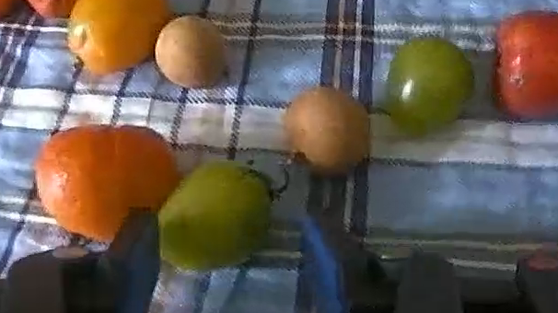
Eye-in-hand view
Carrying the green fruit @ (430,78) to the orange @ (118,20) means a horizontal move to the left in the frame.
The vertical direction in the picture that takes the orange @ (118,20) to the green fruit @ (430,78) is down.
